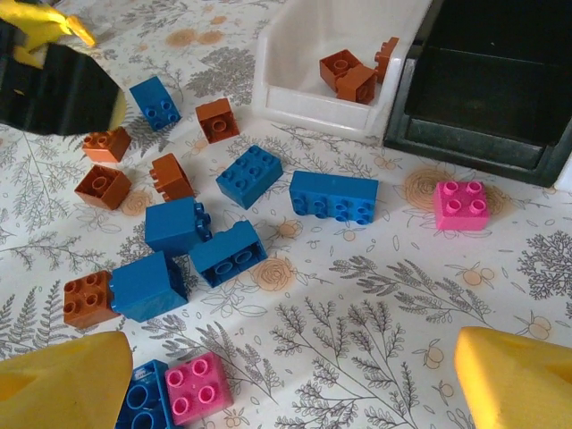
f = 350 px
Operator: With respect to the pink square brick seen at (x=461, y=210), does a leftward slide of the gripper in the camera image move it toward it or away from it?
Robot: away from it
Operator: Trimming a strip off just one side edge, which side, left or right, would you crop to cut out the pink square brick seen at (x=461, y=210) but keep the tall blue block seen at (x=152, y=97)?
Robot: right
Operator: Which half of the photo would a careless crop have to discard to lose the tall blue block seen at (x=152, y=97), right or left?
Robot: left
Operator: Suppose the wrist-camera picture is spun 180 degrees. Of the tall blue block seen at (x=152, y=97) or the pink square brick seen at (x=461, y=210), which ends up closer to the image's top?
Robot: the pink square brick
